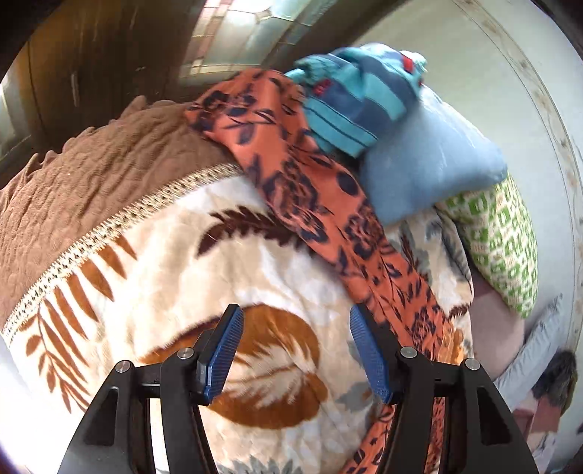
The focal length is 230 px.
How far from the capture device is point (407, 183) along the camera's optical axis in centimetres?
24.3

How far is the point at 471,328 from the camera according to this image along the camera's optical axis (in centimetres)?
48.4

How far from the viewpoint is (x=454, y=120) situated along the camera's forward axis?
0.748 ft

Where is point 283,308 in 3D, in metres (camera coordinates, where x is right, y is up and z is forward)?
(-0.006, -0.055, 0.174)

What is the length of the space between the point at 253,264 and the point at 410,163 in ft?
0.671

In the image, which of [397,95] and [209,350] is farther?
[397,95]

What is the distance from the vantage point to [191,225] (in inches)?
5.87

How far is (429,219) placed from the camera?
13.71 inches

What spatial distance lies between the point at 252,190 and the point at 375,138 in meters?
0.141

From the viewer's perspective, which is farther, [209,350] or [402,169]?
[402,169]

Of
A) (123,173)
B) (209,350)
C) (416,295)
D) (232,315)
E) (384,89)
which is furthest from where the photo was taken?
(416,295)

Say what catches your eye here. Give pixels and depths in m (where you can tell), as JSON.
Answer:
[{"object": "small teal-and-navy striped knit garment", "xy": [345, 104], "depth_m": 0.196}, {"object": "green-and-cream checked pillow", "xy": [501, 240]}, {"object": "brown quilted cover", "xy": [88, 186]}, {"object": "pale blue cushion", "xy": [423, 168], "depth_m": 0.236}]

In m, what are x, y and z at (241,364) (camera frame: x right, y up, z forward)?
(-0.035, -0.088, 0.142)

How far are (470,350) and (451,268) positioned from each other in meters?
0.313

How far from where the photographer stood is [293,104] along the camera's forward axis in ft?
0.627

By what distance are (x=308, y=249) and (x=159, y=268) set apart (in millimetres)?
127

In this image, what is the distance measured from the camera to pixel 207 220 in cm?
15.8

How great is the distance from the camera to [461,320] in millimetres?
391
